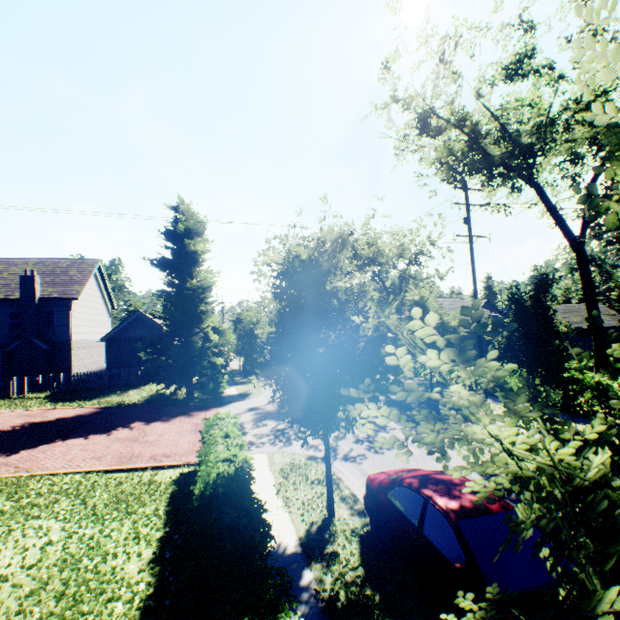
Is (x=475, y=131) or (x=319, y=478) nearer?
(x=319, y=478)

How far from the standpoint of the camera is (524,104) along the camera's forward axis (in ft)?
50.9

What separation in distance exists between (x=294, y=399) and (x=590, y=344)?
31279 millimetres

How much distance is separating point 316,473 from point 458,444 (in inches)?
372

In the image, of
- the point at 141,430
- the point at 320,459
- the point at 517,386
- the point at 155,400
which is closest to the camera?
the point at 517,386

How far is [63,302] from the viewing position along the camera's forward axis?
24875 mm

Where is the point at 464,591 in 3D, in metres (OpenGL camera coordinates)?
(2.14, -3.90, -4.29)

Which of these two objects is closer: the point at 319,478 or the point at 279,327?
the point at 279,327

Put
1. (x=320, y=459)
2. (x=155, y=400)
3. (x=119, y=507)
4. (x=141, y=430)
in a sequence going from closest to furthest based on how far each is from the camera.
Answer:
(x=119, y=507)
(x=320, y=459)
(x=141, y=430)
(x=155, y=400)

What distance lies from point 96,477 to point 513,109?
78.3 feet

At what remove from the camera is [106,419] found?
1636 centimetres

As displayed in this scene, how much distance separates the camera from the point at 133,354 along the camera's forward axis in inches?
1026

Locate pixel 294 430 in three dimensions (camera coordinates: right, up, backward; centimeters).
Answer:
(-76, -572, -1471)

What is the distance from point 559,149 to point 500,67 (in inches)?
457

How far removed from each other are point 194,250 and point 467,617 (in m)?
22.4

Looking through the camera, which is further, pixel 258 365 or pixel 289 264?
pixel 289 264

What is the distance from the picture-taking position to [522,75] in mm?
14406

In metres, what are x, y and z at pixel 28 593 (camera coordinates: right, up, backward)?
(-4.90, -4.93, -5.39)

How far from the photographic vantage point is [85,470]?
33.8 ft

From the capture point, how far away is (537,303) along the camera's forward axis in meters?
12.9

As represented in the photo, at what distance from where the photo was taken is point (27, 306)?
2367 cm

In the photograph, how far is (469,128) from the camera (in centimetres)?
1889

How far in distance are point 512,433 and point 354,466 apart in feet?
33.9
